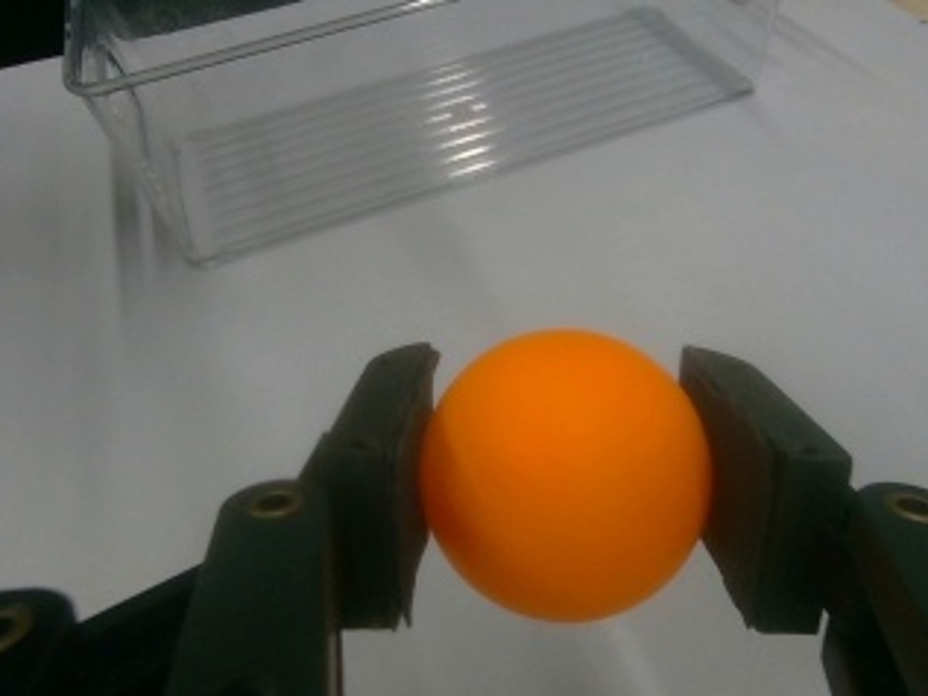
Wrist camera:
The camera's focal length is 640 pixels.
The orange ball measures 0.04 m across.
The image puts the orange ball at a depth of 0.08 m.
